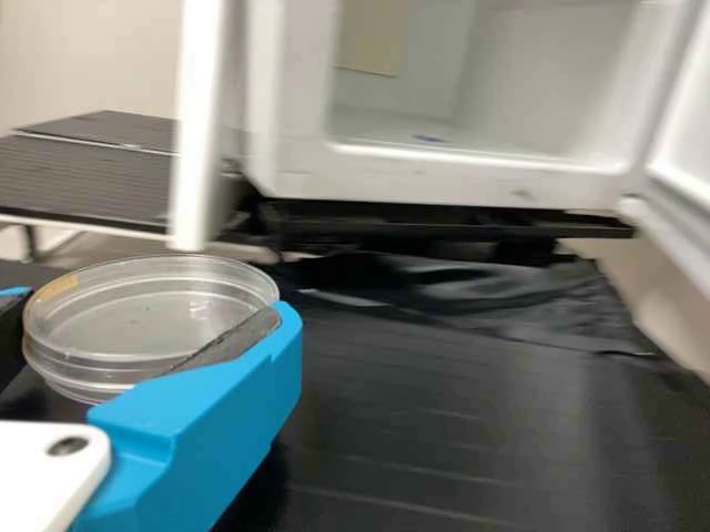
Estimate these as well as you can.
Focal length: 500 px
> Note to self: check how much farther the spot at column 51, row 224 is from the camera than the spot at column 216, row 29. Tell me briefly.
Estimated 6.2cm.
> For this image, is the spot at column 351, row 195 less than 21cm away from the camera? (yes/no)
no
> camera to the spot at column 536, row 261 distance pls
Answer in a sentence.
The depth is 39.9cm.
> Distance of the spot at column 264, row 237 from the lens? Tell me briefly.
Looks like 35.2cm.
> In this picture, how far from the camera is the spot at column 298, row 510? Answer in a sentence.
It's about 15.7cm away.
